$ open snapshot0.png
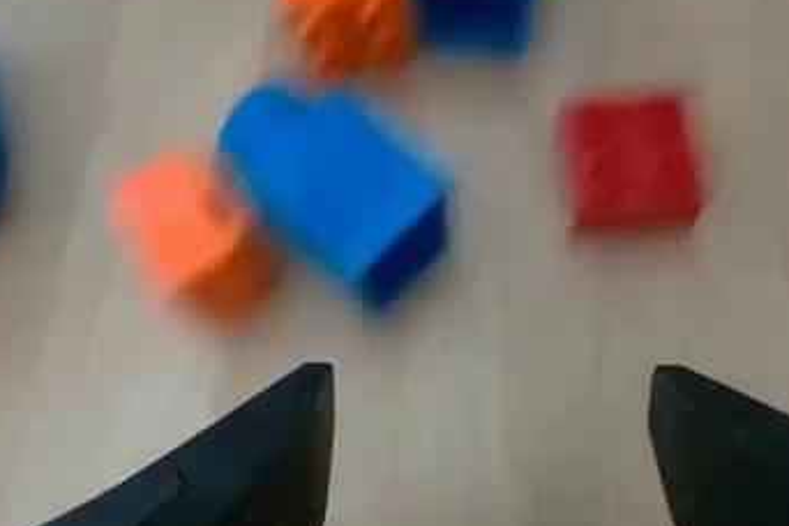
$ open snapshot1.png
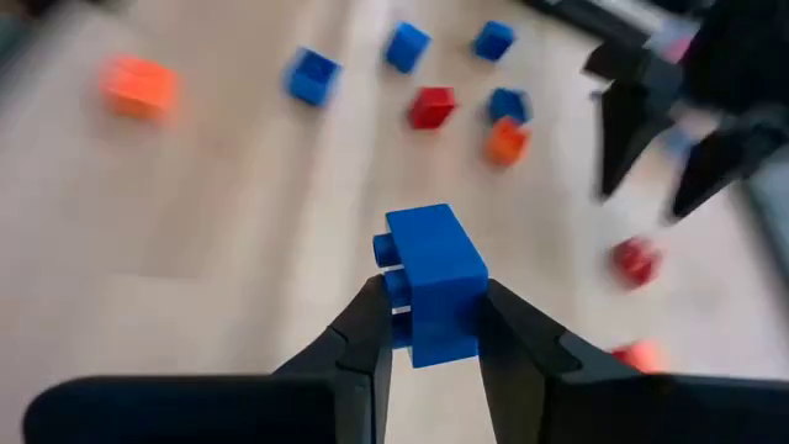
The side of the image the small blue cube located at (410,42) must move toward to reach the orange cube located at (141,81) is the left.
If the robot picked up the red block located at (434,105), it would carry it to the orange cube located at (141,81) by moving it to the left in the frame.
